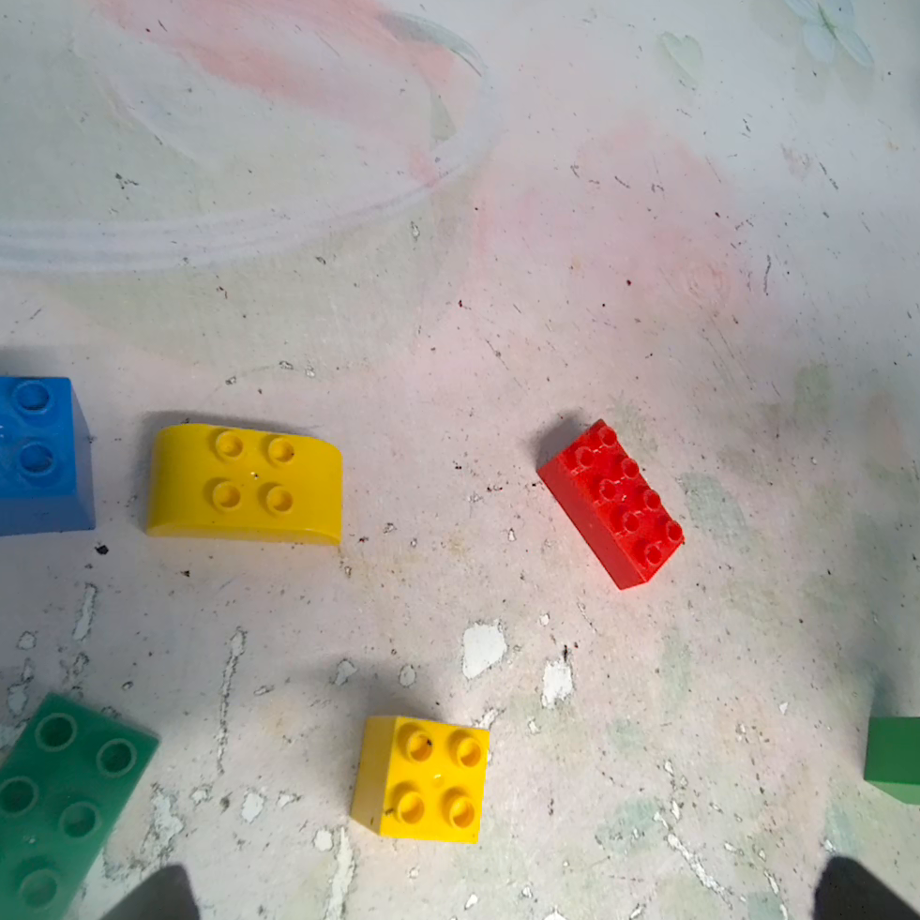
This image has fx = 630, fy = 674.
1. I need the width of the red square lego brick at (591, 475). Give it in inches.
1.4 in
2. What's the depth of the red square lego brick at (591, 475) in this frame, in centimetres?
26.9 cm
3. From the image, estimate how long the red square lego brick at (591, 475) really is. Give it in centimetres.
6.2 cm
